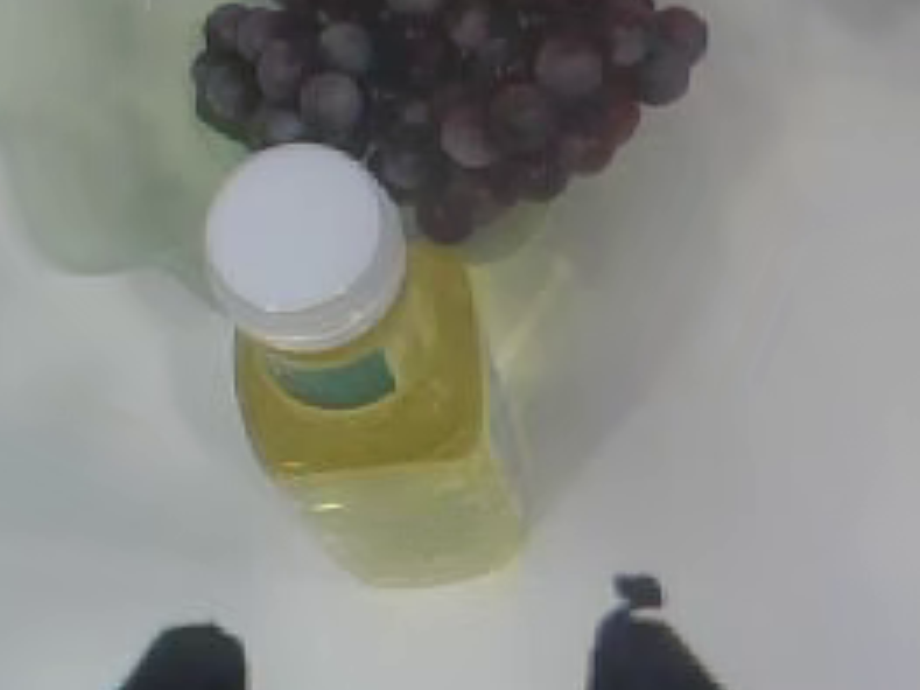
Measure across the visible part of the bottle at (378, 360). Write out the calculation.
Actual size ≈ 6.0 cm
Edges: (241, 396), (481, 334)
Size in pixels = √((481 - 241)² + (396 - 334)²) = 248 px
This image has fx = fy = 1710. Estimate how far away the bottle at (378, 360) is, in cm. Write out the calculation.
Depth = focal length · actual size / size in pixels = 1710 · 6.0 / 248 = 41.4 cm
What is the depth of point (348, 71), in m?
0.528
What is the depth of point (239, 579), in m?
0.536
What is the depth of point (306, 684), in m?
0.520
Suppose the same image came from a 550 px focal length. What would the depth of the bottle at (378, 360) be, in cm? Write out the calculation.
Depth = focal length · actual size / size in pixels = 550 · 6.0 / 248 = 13.3 cm
